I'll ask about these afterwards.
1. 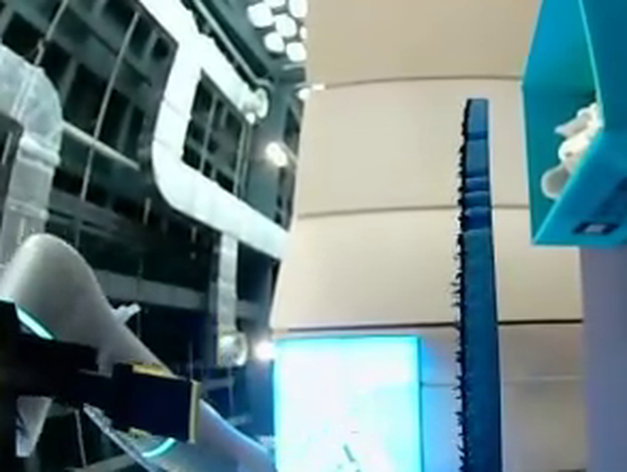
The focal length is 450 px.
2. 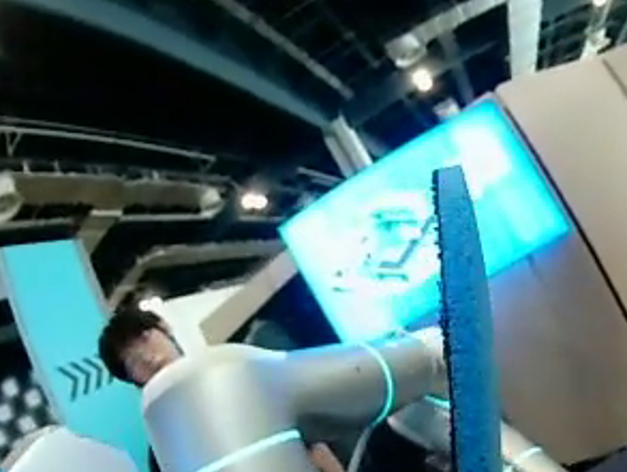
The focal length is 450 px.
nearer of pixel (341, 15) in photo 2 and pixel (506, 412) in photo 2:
pixel (506, 412) in photo 2
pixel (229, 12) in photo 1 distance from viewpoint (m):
5.66
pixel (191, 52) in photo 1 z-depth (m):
5.10
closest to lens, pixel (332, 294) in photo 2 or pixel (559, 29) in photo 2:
pixel (332, 294) in photo 2
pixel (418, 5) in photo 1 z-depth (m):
2.29
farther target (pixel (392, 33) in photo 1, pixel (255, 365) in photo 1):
pixel (255, 365) in photo 1
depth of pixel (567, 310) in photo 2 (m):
1.64
